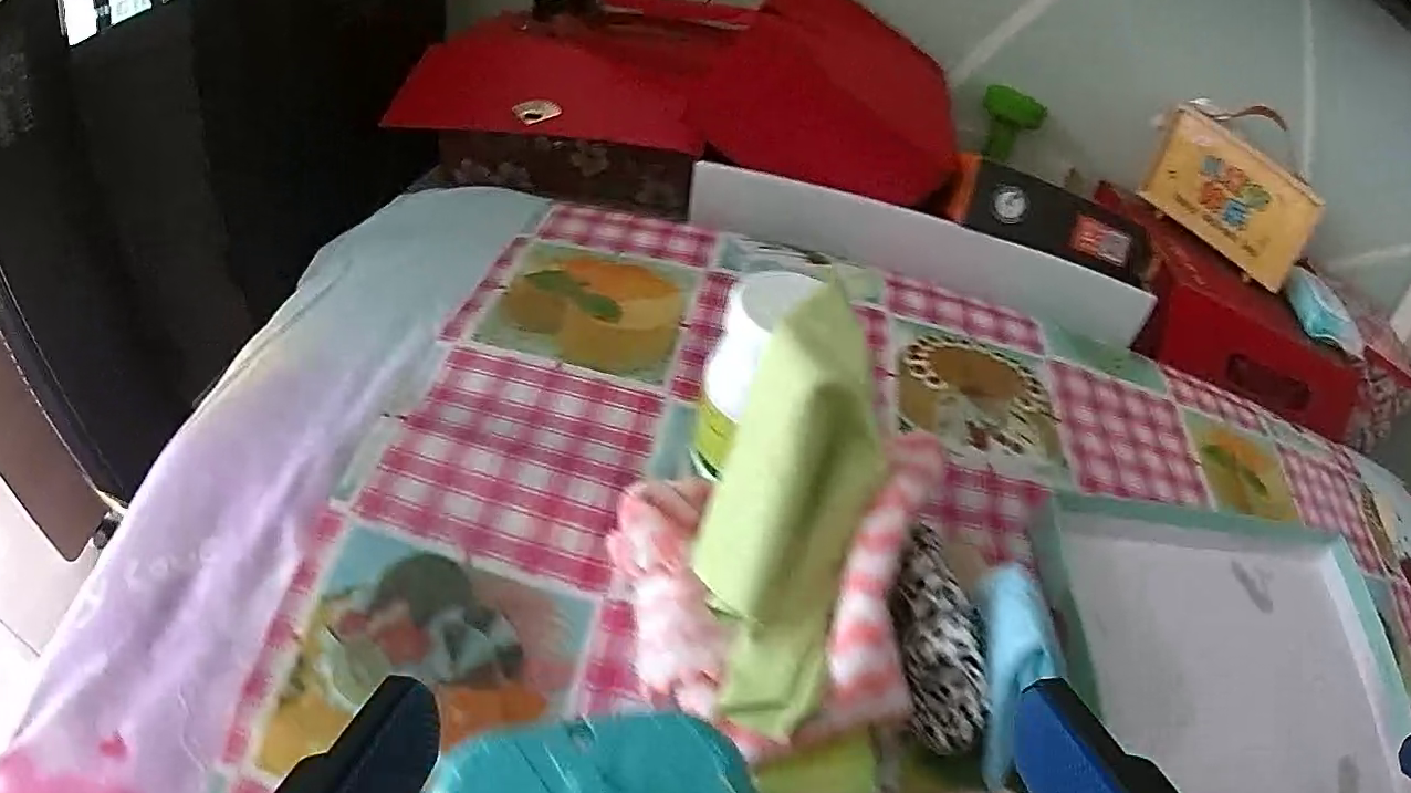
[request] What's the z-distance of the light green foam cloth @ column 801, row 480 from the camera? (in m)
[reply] 0.236m
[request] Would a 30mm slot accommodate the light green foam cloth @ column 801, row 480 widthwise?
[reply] Nope
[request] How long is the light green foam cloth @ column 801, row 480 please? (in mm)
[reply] 162mm
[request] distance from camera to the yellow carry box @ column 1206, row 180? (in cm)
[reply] 54.1cm
